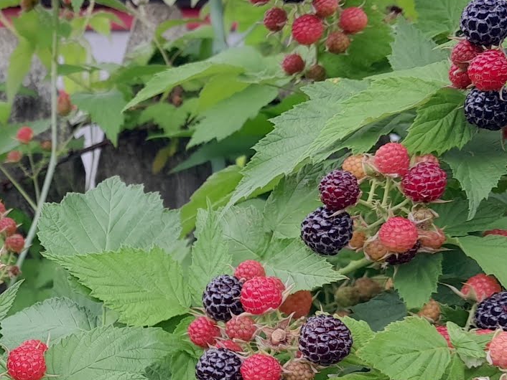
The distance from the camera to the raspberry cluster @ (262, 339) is 270 millimeters.
